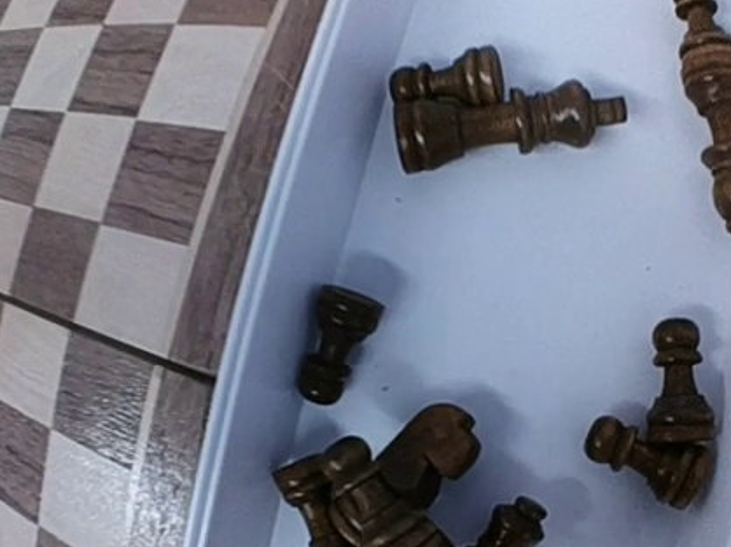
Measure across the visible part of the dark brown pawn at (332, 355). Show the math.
Physical size ≈ 2.7 cm
Opposite edges: (317, 402), (354, 292)
Size in pixels = sqrt((354 - 317)^2 + (402 - 292)^2) = 116 px
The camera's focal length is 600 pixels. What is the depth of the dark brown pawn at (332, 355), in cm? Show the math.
Depth = focal length * physical size / size in pixels = 600 * 2.7 / 116 = 14.0 cm
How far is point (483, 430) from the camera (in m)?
0.14
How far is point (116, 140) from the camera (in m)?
0.14
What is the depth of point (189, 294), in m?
0.13
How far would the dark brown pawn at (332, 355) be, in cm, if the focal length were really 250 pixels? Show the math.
Depth = focal length * physical size / size in pixels = 250 * 2.7 / 116 = 5.8 cm
